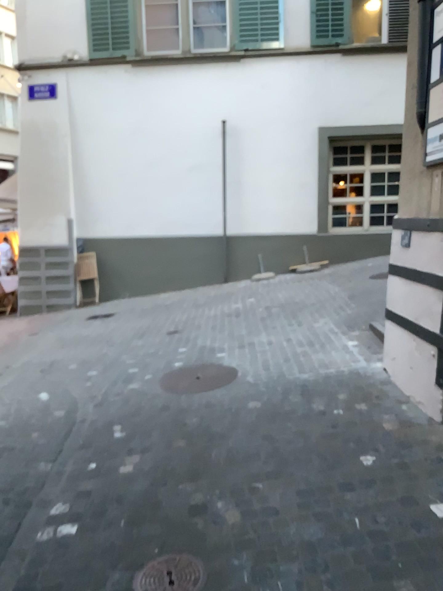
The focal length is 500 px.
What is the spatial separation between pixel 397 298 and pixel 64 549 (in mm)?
2681

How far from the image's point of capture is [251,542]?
2.17 metres

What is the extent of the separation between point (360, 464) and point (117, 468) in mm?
1378

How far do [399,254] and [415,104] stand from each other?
3.35 ft

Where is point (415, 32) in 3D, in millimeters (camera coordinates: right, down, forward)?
(1246, -1641, 3182)

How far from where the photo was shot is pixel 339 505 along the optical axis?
7.73ft

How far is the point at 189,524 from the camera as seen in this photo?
234 centimetres

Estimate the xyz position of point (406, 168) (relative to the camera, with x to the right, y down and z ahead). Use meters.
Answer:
(1.28, -0.83, 3.44)

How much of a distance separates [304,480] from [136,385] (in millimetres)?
2159

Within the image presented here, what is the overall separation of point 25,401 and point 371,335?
3.27 meters

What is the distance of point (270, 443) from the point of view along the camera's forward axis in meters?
3.02

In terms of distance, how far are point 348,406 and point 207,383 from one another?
1.28 m

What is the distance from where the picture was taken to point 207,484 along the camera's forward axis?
2646 mm

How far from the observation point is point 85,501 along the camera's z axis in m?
2.61

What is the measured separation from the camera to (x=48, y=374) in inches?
190

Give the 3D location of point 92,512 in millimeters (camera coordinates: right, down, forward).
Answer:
(-644, 1122, 2498)

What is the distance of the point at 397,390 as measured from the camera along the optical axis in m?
3.56

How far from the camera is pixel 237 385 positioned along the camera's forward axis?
4070mm
